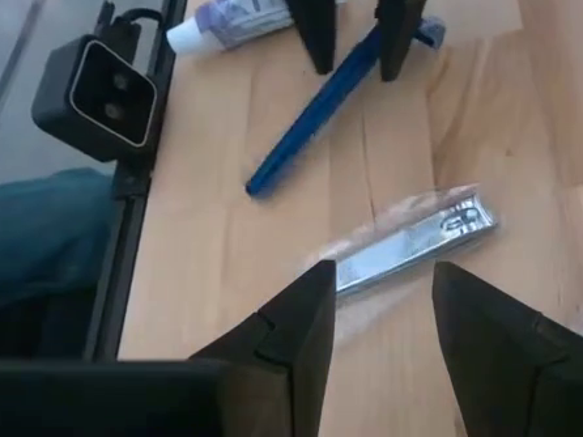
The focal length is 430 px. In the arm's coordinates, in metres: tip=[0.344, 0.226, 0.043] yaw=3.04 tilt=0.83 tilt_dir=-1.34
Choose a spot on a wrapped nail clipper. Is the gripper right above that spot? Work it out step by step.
Wrapped nail clipper: pixel (411, 240)
Going straight down, the gripper lands at: (432, 312)
Error right in the picture ≈ -0.005 m
Error up in the picture ≈ 0.028 m
Picture right, in the arm's axes = (cos(yaw), sin(yaw)) = (cos(3.04), sin(3.04)) = (-0.995, 0.101)
Picture up, in the arm's axes = (-sin(yaw), cos(yaw)) = (-0.101, -0.995)
Move = error right × picture right + error up × picture up = -0.005 × (-0.995, 0.101) + 0.028 × (-0.101, -0.995) = (0.002, -0.028) m
Target = tip + move = (0.344, 0.226) + (0.002, -0.028) = (0.346, 0.198) m
Length of the move = √(0.002² + (-0.028)²) = 0.028 m
Lined up (within 0.02 m)? 0.028 ≥ 0.02, so no
